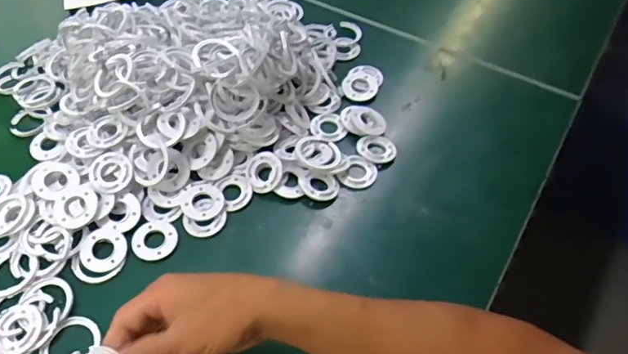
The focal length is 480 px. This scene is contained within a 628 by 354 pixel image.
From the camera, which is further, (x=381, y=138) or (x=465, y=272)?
(x=381, y=138)

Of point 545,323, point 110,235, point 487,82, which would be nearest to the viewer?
point 110,235

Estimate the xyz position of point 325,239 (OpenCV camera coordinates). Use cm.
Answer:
(1.1, 6.4, 48.9)

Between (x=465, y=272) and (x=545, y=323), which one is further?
(x=545, y=323)

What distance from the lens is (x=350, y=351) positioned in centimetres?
35.2

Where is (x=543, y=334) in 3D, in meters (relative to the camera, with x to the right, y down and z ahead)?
(0.173, 0.120, 0.367)

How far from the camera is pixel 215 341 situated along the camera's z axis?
33.1cm

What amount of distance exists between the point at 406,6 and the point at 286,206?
0.698m

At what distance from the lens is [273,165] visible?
0.509 metres

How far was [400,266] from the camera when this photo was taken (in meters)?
0.475

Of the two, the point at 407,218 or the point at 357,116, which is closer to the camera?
the point at 407,218

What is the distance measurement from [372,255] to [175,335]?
22.4 centimetres

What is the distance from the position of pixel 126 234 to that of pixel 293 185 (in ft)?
0.597

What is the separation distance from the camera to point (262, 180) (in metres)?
0.518

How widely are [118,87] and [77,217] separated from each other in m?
0.137

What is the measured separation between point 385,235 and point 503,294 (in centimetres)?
147.1

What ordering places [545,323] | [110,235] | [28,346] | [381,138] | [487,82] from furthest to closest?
[545,323], [487,82], [381,138], [110,235], [28,346]

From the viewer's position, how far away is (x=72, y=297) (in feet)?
1.391

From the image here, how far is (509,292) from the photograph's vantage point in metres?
1.806

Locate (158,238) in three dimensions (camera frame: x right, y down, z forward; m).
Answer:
(-0.158, 0.062, 0.470)

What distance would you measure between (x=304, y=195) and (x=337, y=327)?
18.6 cm

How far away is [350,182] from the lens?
1.717 ft

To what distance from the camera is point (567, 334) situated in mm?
1880
